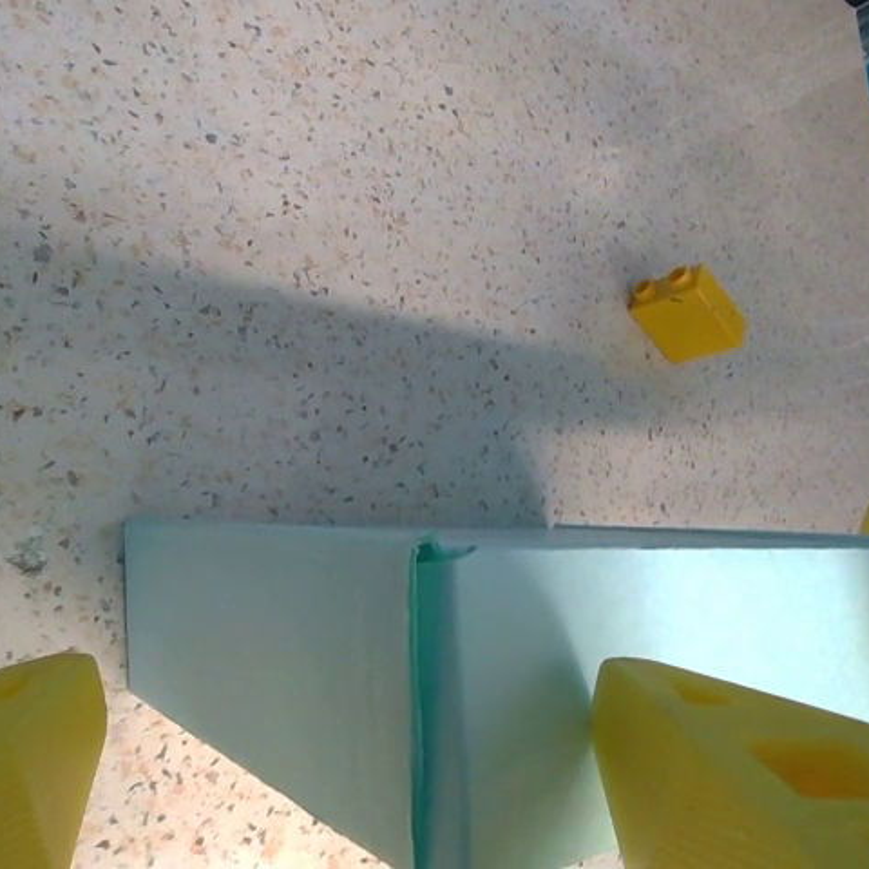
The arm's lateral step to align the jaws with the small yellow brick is 14 centimeters right.
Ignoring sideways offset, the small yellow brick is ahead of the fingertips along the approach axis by 22 centimeters.
